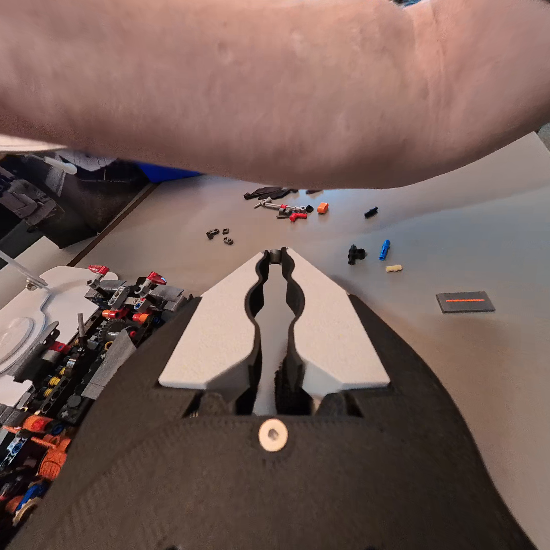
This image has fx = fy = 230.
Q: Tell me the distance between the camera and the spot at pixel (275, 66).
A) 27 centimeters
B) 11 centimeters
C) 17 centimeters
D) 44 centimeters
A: B
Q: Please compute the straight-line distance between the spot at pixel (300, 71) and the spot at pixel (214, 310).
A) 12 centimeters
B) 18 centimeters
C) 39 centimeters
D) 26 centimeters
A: A
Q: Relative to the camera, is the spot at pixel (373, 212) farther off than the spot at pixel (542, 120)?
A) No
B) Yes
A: B
